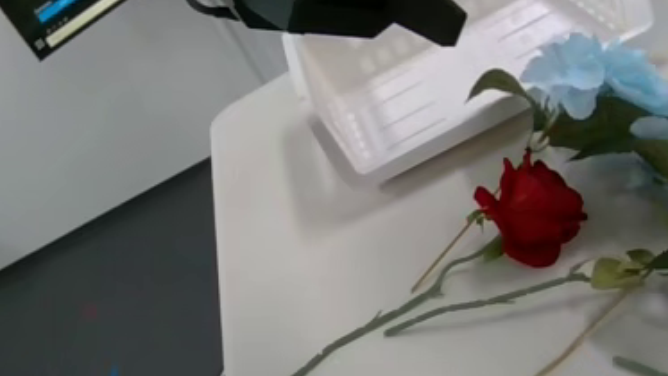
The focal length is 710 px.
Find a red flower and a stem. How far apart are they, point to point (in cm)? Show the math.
Red flower: pixel (534, 213), depth ≈ 55.5 cm
Stem: pixel (573, 278), depth ≈ 55.5 cm
Offset in the image plane ≈ 6.0 cm
Depth offset = 55.5 - 55.5 = 0.0 cm
Total distance = √(offset in the image plane² + depth offset²) = √(6.0² + 0.0²) = 6.0 cm
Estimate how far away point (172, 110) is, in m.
2.683
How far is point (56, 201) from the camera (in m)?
2.835
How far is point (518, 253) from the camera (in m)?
0.571
